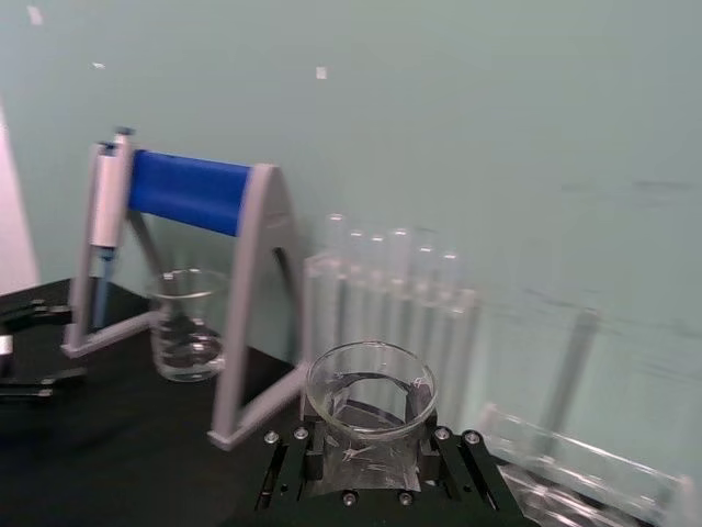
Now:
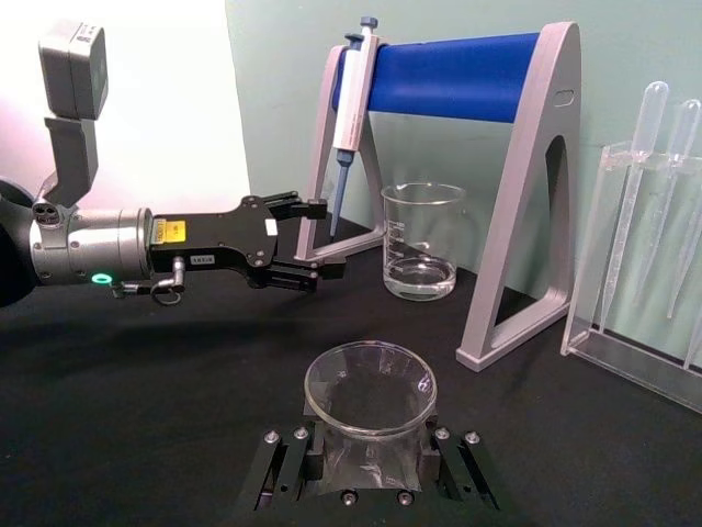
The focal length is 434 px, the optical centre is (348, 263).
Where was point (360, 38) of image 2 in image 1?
[114, 146]
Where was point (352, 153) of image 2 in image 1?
[112, 248]
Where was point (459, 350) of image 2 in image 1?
[210, 433]
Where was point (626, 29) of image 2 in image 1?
[327, 163]
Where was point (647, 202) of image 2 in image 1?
[354, 293]
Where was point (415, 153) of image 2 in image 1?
[190, 237]
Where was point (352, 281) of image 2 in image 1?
[125, 368]
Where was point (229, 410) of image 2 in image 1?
out of view
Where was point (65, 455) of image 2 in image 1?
out of view
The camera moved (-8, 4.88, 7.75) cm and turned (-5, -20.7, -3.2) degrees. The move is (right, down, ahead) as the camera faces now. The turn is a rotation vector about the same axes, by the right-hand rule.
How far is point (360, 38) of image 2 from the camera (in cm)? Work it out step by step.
Match in image 1: (114, 146)
Lens distortion: small
With the camera's turn undone = (114, 146) rotated by (5, 20.7, 3.2) degrees = (293, 112)
Disparity in y = 112 − 38 = 74 px
Pixels from centre = 112 − 263 = -151 px
Depth = (focal length × move down − pixels from centre × move ahead) / disparity = (434 × 4.88 − (-151) × 7.75) / 74 = (2117.92 − (-1170.25)) / 74 = 3288.17 / 74 = 44.4 cm
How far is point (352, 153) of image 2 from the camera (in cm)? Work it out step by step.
Match in image 1: (112, 248)
Lens distortion: small
With the camera's turn undone = (112, 248) rotated by (5, 20.7, 3.2) degrees = (289, 206)
Disparity in x = 289 − 352 = -63 px
Pixels from centre = 289 − 348 = -59 px
Depth = (focal length × move right − pixels from centre × move ahead) / disparity = (434 × (-8) − (-59) × 7.75) / (-63) = (-3472 − (-457.25)) / (-63) = -3014.75 / (-63) = 47.9 cm
